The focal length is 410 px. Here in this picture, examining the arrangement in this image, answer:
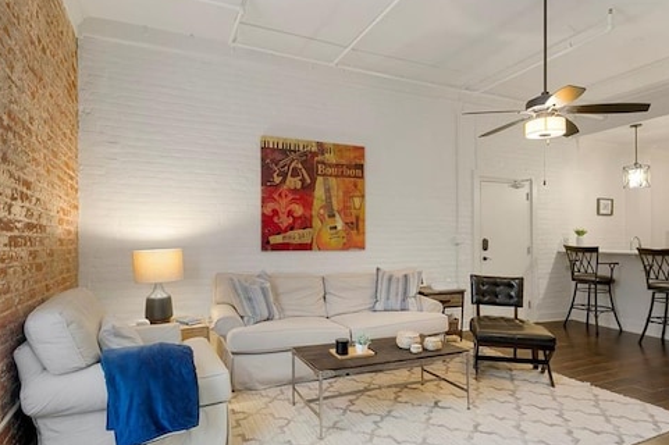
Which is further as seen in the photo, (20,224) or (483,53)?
(483,53)

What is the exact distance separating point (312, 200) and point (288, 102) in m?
1.13

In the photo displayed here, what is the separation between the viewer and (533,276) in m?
5.89

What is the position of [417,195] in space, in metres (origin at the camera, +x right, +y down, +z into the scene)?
(1.07, -0.34, 5.26)

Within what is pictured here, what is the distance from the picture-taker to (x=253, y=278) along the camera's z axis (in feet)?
13.3

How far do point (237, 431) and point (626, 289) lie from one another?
5336mm

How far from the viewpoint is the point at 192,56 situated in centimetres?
421

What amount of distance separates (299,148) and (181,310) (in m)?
2.12

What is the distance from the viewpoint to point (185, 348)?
2.32 metres

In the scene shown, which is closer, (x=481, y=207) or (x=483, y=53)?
(x=483, y=53)

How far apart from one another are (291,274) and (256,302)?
0.70 metres

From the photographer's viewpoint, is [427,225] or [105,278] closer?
[105,278]

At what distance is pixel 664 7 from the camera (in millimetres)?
3454

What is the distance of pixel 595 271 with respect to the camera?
5.58 metres

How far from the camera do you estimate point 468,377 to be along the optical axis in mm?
2977

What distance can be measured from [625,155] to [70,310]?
26.3ft

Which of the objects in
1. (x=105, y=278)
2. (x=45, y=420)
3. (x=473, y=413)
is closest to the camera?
(x=45, y=420)

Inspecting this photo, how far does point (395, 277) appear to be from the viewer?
14.6 feet

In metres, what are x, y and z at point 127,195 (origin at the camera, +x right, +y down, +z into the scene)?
(-1.96, -0.25, 3.93)

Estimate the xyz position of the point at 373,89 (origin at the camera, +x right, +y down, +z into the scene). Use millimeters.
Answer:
(477, -1611, 5051)

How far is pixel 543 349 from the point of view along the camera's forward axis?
3.40 m

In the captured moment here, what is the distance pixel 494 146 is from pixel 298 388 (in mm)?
4180

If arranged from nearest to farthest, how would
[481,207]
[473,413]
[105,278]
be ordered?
[473,413]
[105,278]
[481,207]
